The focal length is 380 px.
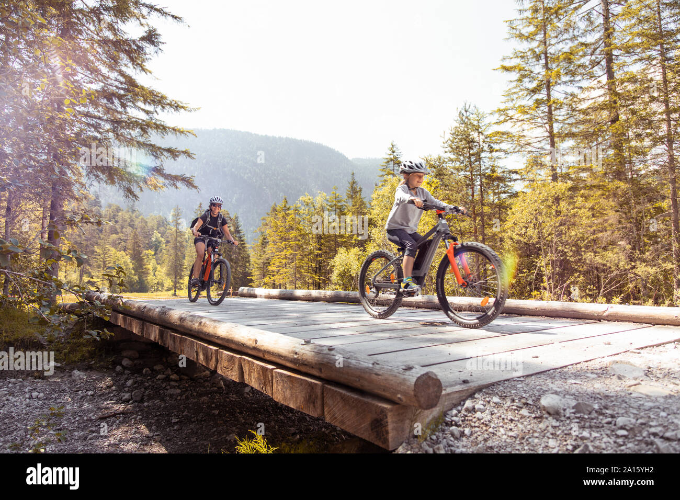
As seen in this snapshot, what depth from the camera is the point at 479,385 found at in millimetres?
2340

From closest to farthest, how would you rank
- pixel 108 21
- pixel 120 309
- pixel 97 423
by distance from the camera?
pixel 97 423
pixel 120 309
pixel 108 21

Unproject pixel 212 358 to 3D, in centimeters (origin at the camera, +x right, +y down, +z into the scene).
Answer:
(-144, 121, 426)

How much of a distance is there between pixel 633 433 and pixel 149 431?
644cm

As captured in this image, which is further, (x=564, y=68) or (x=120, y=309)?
(x=564, y=68)

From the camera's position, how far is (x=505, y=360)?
274cm

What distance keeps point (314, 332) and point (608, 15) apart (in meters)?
26.4

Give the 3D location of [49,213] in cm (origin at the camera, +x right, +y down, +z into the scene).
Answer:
(-968, -123, 1262)

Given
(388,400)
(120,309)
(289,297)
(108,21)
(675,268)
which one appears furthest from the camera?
(675,268)

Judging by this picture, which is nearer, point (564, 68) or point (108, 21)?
point (108, 21)

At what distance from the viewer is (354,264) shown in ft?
103

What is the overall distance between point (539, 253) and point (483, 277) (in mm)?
19428

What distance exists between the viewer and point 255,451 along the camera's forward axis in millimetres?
4461

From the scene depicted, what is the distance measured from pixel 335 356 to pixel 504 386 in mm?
1077

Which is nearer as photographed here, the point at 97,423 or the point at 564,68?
the point at 97,423

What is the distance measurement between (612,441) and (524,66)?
26.1 meters

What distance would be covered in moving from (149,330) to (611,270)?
847 inches

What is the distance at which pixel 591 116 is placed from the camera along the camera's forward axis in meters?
20.5

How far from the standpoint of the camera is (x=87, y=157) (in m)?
13.9

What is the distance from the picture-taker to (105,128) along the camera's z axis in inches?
574

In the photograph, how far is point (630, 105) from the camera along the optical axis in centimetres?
1842

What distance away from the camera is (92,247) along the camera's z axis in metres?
61.5

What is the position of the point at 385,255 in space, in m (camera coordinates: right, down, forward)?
(0.65, 0.08, 5.38)
